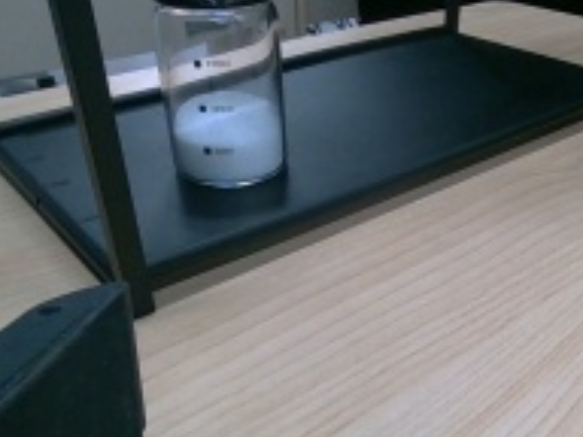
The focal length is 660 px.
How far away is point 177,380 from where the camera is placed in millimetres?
270

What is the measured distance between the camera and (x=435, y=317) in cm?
29.7

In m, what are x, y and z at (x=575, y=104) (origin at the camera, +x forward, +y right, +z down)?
(0.494, 0.220, -0.089)

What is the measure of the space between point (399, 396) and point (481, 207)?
0.171 meters

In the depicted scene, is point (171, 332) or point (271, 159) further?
point (271, 159)

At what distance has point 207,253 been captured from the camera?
1.104 feet

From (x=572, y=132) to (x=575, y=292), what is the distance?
0.224m

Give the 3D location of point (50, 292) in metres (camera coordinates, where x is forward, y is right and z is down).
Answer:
(0.332, -0.114, 0.036)

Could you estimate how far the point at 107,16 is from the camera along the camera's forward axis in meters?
1.711

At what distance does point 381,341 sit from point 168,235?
0.422 feet

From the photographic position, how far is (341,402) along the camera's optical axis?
253 millimetres

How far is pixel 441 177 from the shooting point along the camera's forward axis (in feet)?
1.400

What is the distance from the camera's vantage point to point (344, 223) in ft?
1.253

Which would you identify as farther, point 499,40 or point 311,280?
point 499,40

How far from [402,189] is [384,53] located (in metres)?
0.268

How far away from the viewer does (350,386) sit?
0.261 m

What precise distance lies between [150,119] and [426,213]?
214 mm

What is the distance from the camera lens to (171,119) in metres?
0.396

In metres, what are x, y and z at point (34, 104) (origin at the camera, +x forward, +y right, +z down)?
(0.564, -0.201, -0.089)

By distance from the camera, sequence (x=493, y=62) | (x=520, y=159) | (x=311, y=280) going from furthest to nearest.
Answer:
1. (x=493, y=62)
2. (x=520, y=159)
3. (x=311, y=280)

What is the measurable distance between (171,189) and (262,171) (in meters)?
0.053

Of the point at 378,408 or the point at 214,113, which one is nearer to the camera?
the point at 378,408

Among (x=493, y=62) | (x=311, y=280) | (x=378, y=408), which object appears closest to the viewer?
(x=378, y=408)
